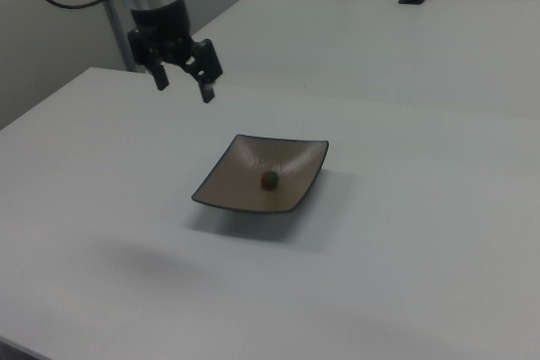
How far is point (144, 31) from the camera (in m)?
0.829
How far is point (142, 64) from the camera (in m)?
0.931
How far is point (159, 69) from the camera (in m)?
0.937
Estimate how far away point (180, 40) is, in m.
0.846
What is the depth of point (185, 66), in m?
0.865
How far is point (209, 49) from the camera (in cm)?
85.0
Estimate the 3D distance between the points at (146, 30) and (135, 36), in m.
0.077
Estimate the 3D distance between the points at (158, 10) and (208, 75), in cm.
11.2
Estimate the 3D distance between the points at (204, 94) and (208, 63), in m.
0.061
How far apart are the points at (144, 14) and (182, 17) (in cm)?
5.2
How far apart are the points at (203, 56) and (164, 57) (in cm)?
7.8
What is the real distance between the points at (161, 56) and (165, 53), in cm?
2.6
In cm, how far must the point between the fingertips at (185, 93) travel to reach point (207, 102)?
5.0
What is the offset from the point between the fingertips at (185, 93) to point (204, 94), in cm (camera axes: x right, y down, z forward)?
3.5, 0.3, -4.0
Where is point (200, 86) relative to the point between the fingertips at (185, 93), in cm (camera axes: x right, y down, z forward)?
3.0, -0.8, -5.1
